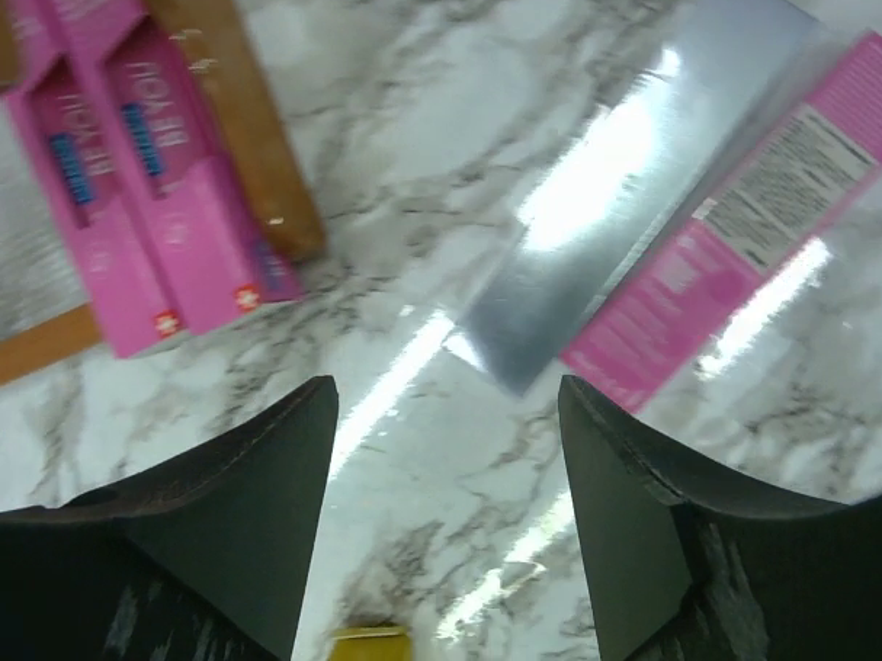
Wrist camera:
### how far forward must the claw go to be level with the pink box located at (866, 112)
I need it in centimeters.
9.8 cm.

### how far forward must the claw go to be level with the pink-and-silver carton located at (211, 250)
I need it in centimeters.
8.3 cm.

### Sideways adjustment for the pink box located at (866, 112) (centimeters)?
14.5 cm right.

### Q: lateral offset of the pink-and-silver carton located at (211, 250) from the end effector's fingertips. I need it in centimeters.
9.5 cm left.

